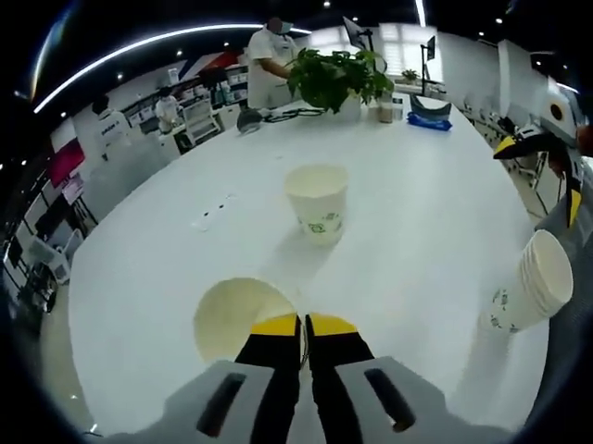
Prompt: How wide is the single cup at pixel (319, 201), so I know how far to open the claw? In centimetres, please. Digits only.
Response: 6.0

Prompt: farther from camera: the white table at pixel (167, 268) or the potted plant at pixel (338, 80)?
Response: potted plant

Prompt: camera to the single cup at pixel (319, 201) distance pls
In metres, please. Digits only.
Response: 0.192

